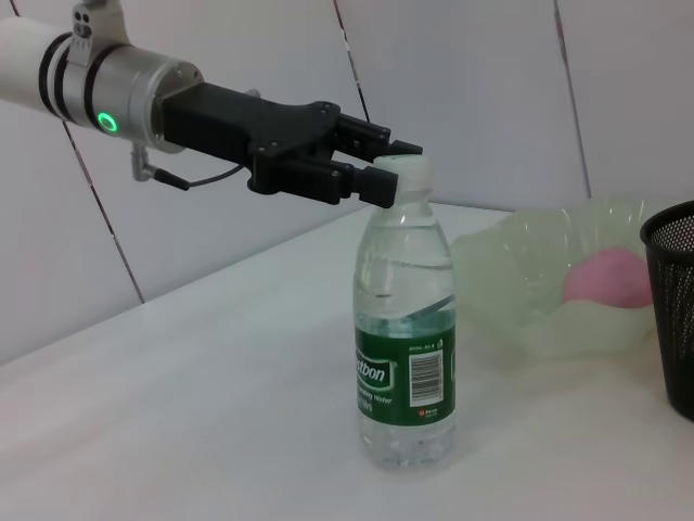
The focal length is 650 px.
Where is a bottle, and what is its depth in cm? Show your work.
Position in the image: (403, 277)
Edge pixels: (354, 311), (454, 311)
Size in pixels = 454 − 354 = 100 px
Actual size ≈ 5.8 cm
Depth = focal length × actual size / size in pixels = 650 × 5.8 / 100 = 37.7 cm
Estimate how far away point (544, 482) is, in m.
0.36
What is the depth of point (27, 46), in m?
0.38
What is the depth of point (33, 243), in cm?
82.0
